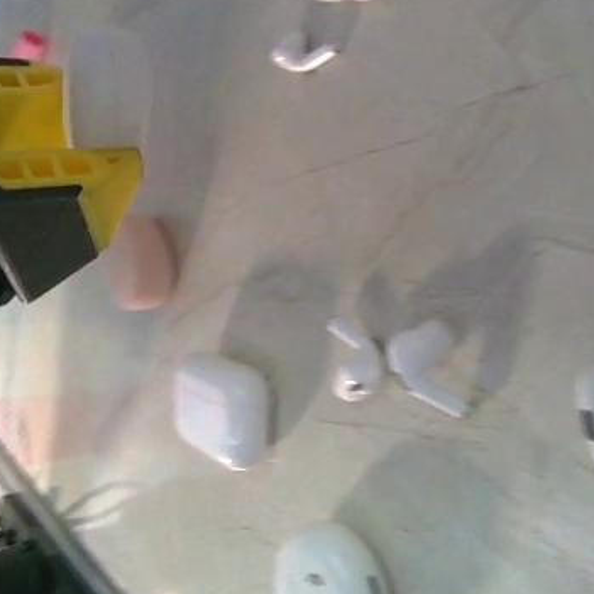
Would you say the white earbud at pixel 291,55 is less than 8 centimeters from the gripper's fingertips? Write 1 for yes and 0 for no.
0

